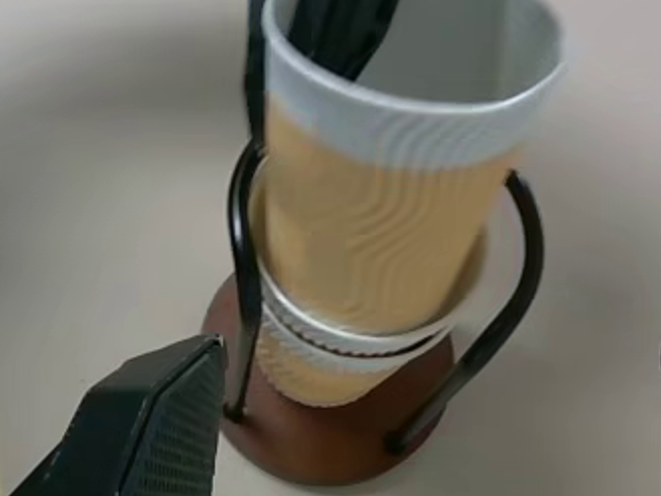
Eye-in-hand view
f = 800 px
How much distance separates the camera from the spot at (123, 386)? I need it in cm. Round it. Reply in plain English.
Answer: The spot at (123, 386) has a depth from the camera of 8 cm.
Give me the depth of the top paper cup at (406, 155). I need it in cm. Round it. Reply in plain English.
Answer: The top paper cup at (406, 155) sits 16 cm from the camera.
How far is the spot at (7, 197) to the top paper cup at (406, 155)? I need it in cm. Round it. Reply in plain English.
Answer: The straight-line distance between the spot at (7, 197) and the top paper cup at (406, 155) is 23 cm.
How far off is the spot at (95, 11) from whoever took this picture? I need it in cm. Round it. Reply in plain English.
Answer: Along the camera's viewing axis, the spot at (95, 11) is 38 cm out.
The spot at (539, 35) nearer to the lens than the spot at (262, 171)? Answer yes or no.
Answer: yes
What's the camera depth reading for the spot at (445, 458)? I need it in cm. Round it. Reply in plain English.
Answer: Relative to the camera, the spot at (445, 458) sits at a depth of 31 cm.
